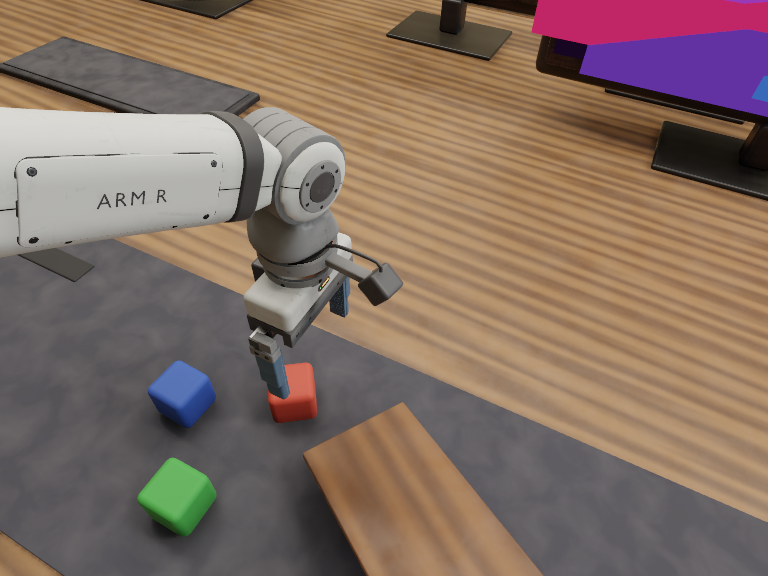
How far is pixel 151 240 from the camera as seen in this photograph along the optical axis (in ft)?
2.828

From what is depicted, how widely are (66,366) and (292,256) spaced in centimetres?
46.6

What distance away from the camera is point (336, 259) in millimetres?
430

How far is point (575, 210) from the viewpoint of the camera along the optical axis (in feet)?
3.096

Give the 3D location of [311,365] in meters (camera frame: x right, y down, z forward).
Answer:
(-0.091, 0.097, 0.648)

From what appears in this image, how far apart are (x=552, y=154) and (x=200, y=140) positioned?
91.0cm

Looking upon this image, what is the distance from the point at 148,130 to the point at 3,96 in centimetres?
120.0

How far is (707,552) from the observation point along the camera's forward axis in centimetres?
55.3

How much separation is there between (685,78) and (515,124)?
12.85 inches

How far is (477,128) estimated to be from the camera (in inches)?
44.28

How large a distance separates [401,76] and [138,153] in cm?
112.0

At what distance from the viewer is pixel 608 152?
107.5 cm

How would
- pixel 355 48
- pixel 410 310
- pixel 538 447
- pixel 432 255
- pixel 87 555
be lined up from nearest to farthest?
pixel 87 555
pixel 538 447
pixel 410 310
pixel 432 255
pixel 355 48

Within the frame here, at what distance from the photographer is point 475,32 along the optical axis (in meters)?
1.441

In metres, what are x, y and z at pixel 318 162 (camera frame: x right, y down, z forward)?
(-0.045, -0.087, 0.359)

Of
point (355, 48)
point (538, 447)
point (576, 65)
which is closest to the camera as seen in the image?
point (538, 447)

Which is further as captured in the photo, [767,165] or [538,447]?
[767,165]

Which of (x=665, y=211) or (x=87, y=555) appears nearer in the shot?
(x=87, y=555)

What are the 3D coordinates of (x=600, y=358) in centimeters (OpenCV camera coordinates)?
(30.2, 9.8, 72.5)

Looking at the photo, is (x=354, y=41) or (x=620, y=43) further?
(x=354, y=41)

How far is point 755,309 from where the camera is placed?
0.793 m

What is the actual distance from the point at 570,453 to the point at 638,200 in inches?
22.01

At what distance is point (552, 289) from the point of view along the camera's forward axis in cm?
81.1
